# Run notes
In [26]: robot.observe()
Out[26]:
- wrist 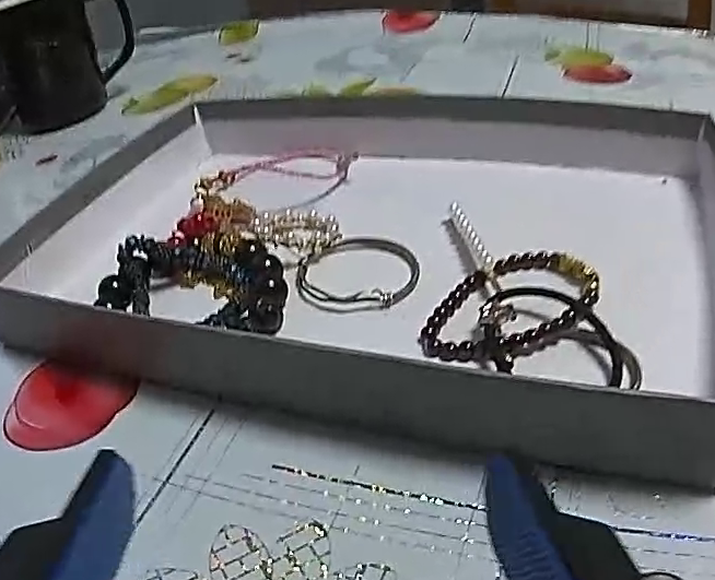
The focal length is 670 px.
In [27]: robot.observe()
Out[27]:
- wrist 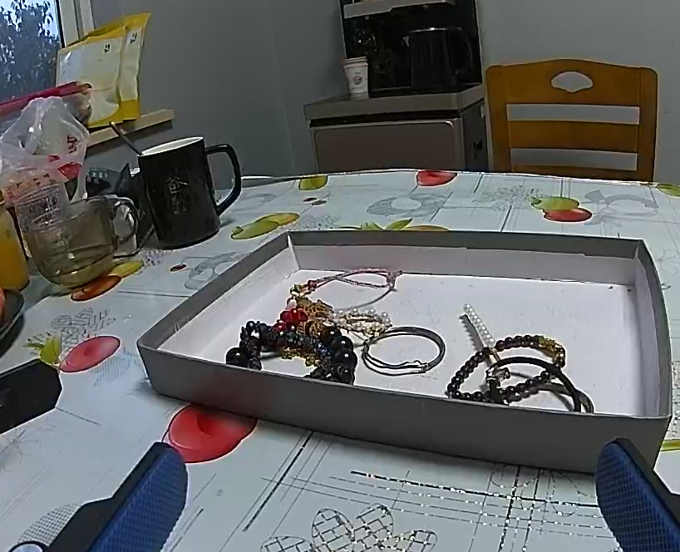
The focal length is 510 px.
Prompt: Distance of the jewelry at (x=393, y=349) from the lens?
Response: Approx. 313mm

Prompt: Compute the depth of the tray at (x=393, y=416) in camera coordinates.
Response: Approx. 223mm

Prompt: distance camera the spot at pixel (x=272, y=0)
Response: Approx. 1543mm

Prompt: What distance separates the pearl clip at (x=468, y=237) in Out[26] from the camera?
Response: Approx. 279mm

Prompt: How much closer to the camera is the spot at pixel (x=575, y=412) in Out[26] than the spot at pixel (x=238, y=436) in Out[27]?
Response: 93mm

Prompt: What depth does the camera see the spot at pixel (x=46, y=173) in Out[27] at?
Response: Approx. 603mm

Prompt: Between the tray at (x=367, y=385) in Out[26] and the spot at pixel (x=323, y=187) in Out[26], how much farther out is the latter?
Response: Approx. 153mm

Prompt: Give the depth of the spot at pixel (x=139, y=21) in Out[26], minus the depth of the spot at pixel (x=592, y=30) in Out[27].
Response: 208mm

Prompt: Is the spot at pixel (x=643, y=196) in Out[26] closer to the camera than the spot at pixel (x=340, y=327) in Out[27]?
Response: Yes

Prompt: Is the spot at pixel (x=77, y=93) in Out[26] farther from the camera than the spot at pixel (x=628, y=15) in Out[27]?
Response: No

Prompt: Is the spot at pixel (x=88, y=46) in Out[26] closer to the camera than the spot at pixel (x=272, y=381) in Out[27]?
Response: No

